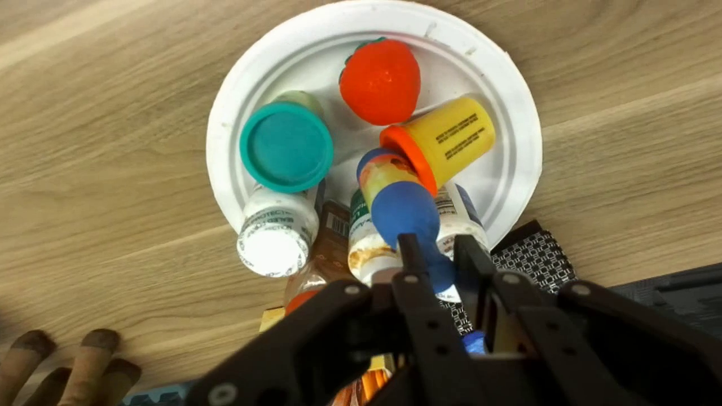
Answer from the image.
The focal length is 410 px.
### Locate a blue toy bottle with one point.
x=405, y=211

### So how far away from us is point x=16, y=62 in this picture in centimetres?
25.5 cm.

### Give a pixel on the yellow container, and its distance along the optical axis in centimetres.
x=459, y=137, 23.0 cm

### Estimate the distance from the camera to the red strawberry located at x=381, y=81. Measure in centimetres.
21.8 cm.

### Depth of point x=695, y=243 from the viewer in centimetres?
33.4 cm.

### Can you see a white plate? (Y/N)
Y.

